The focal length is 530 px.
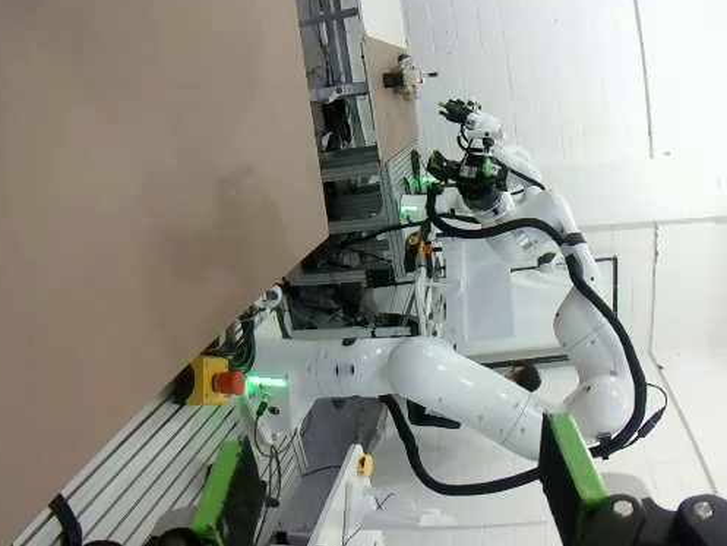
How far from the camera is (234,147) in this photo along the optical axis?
2.461 ft

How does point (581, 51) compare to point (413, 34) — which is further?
point (413, 34)

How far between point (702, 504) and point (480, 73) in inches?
180.82

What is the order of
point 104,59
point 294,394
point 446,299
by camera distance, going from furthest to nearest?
1. point 446,299
2. point 294,394
3. point 104,59

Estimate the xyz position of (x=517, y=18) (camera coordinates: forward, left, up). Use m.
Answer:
(4.006, -1.277, 2.171)

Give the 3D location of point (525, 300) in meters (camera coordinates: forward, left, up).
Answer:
(4.326, -1.373, -0.231)

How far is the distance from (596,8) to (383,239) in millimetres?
2865

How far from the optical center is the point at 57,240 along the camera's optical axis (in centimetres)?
41.9

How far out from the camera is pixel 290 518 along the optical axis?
1.160 meters

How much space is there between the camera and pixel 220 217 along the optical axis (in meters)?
0.703

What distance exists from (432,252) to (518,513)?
5.531 ft

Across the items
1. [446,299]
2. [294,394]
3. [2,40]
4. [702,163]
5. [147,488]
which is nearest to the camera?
[2,40]

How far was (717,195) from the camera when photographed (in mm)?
3840

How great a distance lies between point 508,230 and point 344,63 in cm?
368.2

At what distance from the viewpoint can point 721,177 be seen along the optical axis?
12.441 ft

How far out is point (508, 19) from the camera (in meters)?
4.032

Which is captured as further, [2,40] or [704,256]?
[704,256]

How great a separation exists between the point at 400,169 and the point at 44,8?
8.458ft

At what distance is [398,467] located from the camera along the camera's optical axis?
3.602 meters

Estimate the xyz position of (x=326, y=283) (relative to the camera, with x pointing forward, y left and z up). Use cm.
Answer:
(323.2, 22.6, -6.2)

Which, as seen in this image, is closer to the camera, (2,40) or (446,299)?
(2,40)

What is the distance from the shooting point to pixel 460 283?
3035mm

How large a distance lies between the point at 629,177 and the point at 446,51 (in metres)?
1.907
